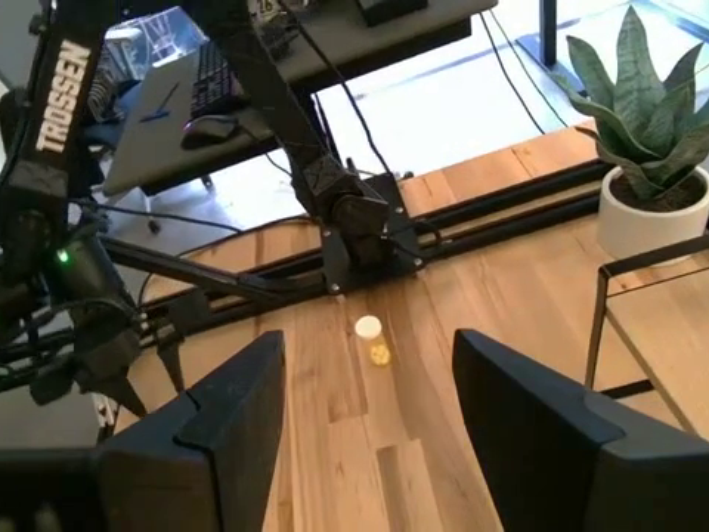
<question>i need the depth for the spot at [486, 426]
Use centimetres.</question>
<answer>The spot at [486, 426] sits about 9.0 cm away.</answer>
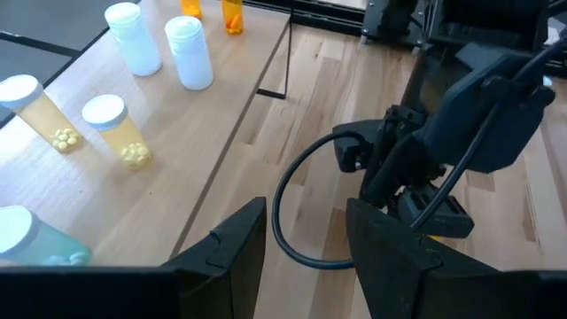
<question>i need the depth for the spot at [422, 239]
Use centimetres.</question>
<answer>The spot at [422, 239] sits about 7.2 cm away.</answer>
